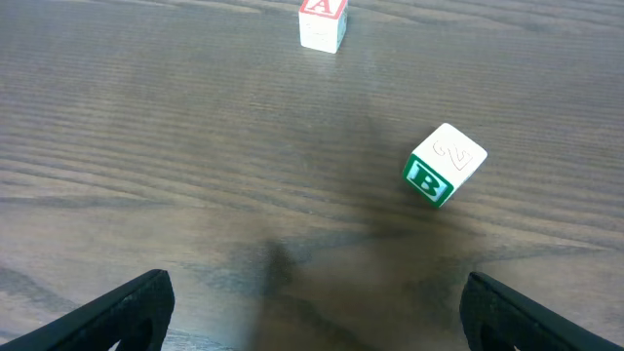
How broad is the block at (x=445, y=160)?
Around 0.041 metres
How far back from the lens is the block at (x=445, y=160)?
Around 0.171 metres
